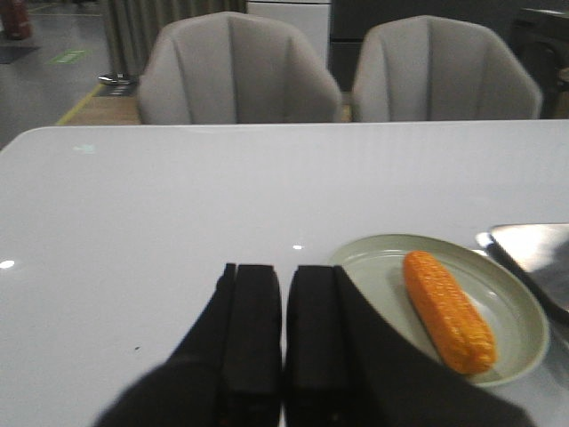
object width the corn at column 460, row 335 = 0.043 metres
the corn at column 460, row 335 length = 0.126 metres
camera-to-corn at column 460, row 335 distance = 0.342 metres
